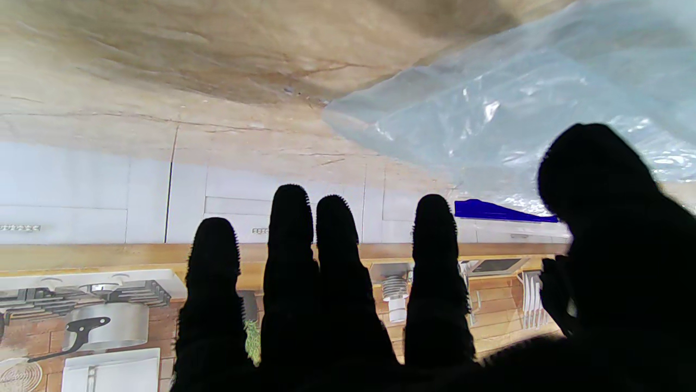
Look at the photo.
[request] Tell me how far into the scene the spot at pixel (506, 236) sits, measured from the camera. Answer in centimeters.
[reply] 85.9
[request] Is the camera more than 30 centimetres away from the spot at pixel (253, 165)?
[reply] yes
[request] depth from camera for the spot at pixel (111, 133)
Answer in centimeters.
[reply] 28.8
